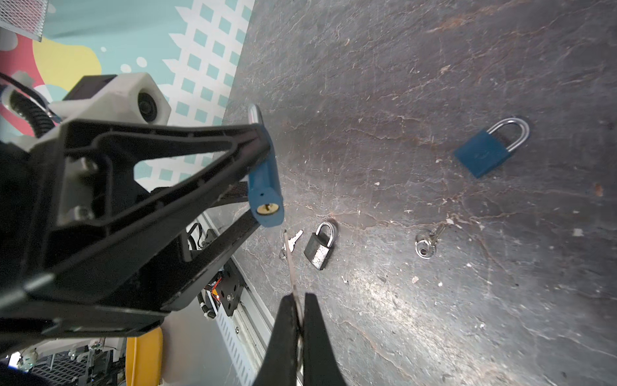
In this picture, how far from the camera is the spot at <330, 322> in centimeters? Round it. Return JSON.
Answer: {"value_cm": 25}
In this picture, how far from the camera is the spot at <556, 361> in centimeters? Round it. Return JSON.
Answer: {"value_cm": 14}
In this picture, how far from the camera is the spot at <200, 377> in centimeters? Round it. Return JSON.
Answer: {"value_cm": 46}
